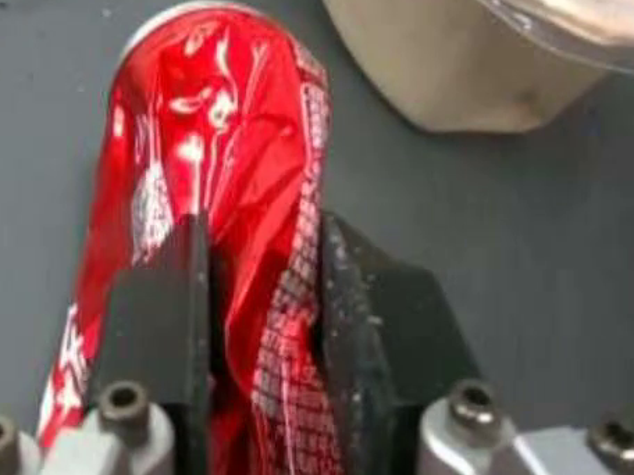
> Let me know the depth of the dented red can located at (x=220, y=195). Measure in centimetres. Just the number.
12.5
> Let me know the depth of the spot at pixel (x=438, y=428). Measure in centimetres. Just the number.
8.5
> Let me know the depth of the spot at pixel (x=221, y=146). Measure in centimetres. Just the number.
12.8
> Let me know the depth of the spot at pixel (x=161, y=284). Measure in centimetres. Just the number.
10.2
> Let me know the depth of the spot at pixel (x=223, y=303). Measure in centimetres. Just the number.
11.5
> what's the real distance the spot at pixel (x=223, y=303) to the dented red can located at (x=220, y=195)
Measure in centimetres. Just the number.
1.8
